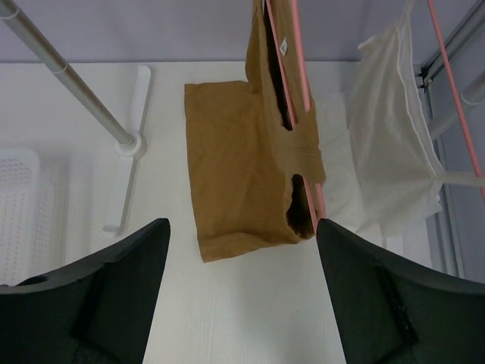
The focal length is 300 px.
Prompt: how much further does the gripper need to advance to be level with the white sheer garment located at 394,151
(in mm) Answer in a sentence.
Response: In the gripper's forward direction, the gap from the tips to the white sheer garment located at 394,151 measures 217 millimetres.

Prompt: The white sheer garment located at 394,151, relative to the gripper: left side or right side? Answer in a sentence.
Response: Measured against the claw, the white sheer garment located at 394,151 lies right.

